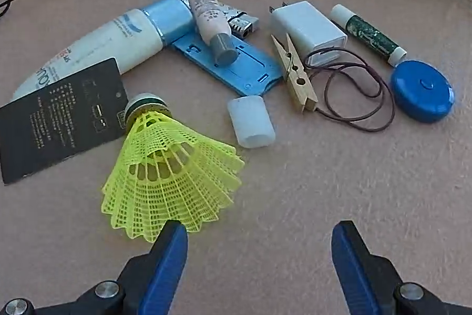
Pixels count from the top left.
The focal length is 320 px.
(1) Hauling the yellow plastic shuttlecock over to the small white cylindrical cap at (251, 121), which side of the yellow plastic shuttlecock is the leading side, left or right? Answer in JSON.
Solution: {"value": "right"}
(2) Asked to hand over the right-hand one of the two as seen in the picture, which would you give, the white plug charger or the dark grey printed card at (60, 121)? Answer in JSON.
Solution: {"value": "the white plug charger"}
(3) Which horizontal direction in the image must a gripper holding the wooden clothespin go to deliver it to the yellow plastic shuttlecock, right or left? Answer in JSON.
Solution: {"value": "left"}
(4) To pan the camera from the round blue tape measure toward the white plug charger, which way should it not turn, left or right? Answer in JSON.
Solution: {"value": "right"}
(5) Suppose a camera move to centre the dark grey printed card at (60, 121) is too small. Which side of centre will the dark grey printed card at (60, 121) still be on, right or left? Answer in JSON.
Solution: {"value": "left"}
